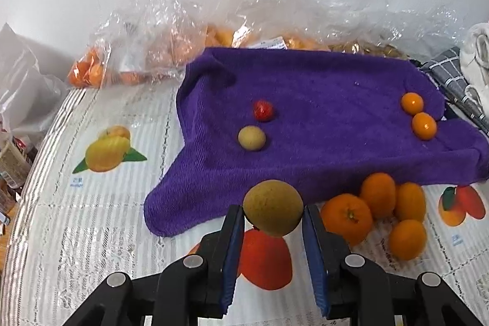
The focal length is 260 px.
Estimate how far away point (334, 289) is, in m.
0.070
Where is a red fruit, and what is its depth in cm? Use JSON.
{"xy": [263, 110], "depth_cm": 26.7}
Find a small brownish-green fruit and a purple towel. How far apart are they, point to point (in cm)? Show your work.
Small brownish-green fruit: pixel (252, 137), depth ≈ 23.7 cm
Purple towel: pixel (319, 125), depth ≈ 28.5 cm
Difference in the image plane ≈ 7.3 cm
Depth difference = 28.5 - 23.7 = 4.8 cm
Straight-line distance = √(difference in the image plane² + depth difference²) = √(7.3² + 4.8²) = 8.7 cm
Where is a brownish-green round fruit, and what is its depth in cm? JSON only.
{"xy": [273, 207], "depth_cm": 11.1}
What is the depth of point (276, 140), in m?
0.261
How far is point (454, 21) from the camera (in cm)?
35.6
